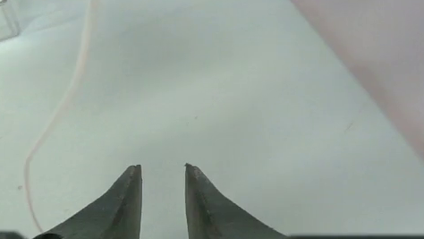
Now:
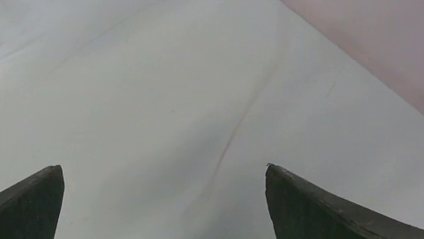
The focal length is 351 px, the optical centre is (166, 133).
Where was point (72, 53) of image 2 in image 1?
[106, 40]
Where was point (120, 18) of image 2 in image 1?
[158, 14]
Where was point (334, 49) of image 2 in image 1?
[357, 87]
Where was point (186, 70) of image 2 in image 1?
[214, 79]
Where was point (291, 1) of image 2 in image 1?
[325, 32]
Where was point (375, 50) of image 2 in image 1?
[396, 97]
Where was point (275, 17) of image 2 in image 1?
[307, 44]
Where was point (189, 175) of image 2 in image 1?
hidden
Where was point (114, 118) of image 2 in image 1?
[138, 113]
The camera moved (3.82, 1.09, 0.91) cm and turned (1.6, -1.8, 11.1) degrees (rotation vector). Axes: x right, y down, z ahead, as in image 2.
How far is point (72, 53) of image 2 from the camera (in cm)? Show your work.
Match in image 1: (106, 40)
Lens distortion: small
Corrected for the turn = (106, 40) rotated by (-1.6, 1.8, -11.1) degrees = (102, 63)
Parallax in x = 102 - 72 = 30 px
Pixels from centre = 102 - 166 = -64 px
Depth = (focal length * move right - pixels from centre * move ahead) / parallax = (351 * 3.82 - (-64) * 0.91) / 30 = (1340.82 - (-58.24)) / 30 = 1399.06 / 30 = 46.6 cm
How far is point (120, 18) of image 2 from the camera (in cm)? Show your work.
Match in image 1: (158, 14)
Lens distortion: small
Corrected for the turn = (158, 14) rotated by (-1.6, 1.8, -11.1) degrees = (147, 28)
Parallax in x = 147 - 120 = 27 px
Pixels from centre = 147 - 166 = -19 px
Depth = (focal length * move right - pixels from centre * move ahead) / parallax = (351 * 3.82 - (-19) * 0.91) / 27 = (1340.82 - (-17.29)) / 27 = 1358.11 / 27 = 50.3 cm
